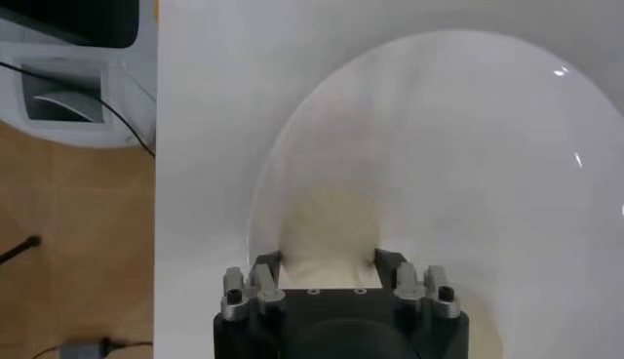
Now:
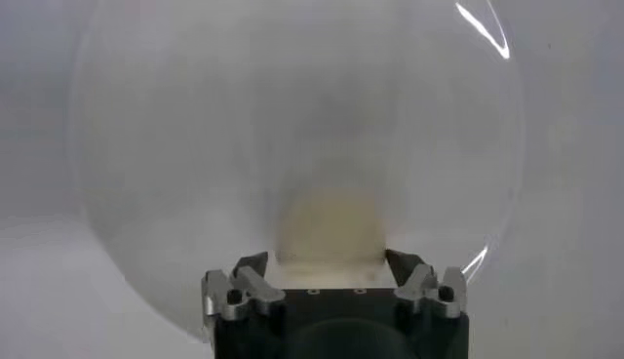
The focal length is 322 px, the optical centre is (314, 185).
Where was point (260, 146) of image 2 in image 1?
[395, 245]
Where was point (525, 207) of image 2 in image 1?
out of view
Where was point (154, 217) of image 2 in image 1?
hidden
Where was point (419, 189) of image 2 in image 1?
[536, 296]
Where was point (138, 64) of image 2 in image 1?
[308, 173]
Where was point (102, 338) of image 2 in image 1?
out of view
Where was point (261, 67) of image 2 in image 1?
[405, 178]
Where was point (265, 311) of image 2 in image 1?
on the gripper
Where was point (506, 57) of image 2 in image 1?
out of view
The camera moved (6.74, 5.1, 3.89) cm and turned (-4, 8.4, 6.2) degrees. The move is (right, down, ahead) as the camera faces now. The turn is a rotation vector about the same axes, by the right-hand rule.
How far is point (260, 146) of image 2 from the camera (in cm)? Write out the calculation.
Match in image 1: (395, 245)
Lens distortion: small
With the camera's turn undone = (395, 245) rotated by (4, -8.4, -6.2) degrees = (350, 214)
Disparity in x = 350 - 260 = 90 px
Pixels from centre = 350 - 314 = 36 px
Depth = (focal length * move right - pixels from centre * move ahead) / disparity = (322 * 6.74 - 36 * 3.89) / 90 = (2170.28 - 140.04) / 90 = 2030.24 / 90 = 22.6 cm
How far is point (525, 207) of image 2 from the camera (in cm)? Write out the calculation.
Match in image 1: out of view, so can't triangulate
Depth by eye ≈ 28.1 cm
